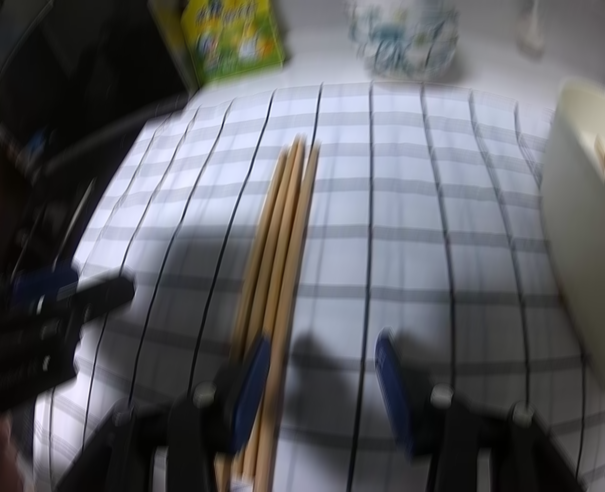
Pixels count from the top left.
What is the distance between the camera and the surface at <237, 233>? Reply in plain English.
The distance between the lens and the surface at <237, 233> is 18.7 cm.
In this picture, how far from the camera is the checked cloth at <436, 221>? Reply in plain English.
The checked cloth at <436, 221> sits 16.1 cm from the camera.
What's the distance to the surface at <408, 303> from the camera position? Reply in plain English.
The estimated depth of the surface at <408, 303> from the camera is 13.9 cm.
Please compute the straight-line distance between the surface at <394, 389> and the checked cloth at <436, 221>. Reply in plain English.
The actual distance between the surface at <394, 389> and the checked cloth at <436, 221> is close to 11.4 cm.
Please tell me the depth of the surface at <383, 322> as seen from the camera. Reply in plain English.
In this image, the depth of the surface at <383, 322> is roughly 13.6 cm.
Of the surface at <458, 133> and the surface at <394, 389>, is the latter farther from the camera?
no
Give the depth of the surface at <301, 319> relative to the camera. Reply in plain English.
From the viewpoint of this photo, the surface at <301, 319> is 14.7 cm away.
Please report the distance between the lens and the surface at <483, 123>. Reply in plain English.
The camera is separated from the surface at <483, 123> by 19.8 cm.
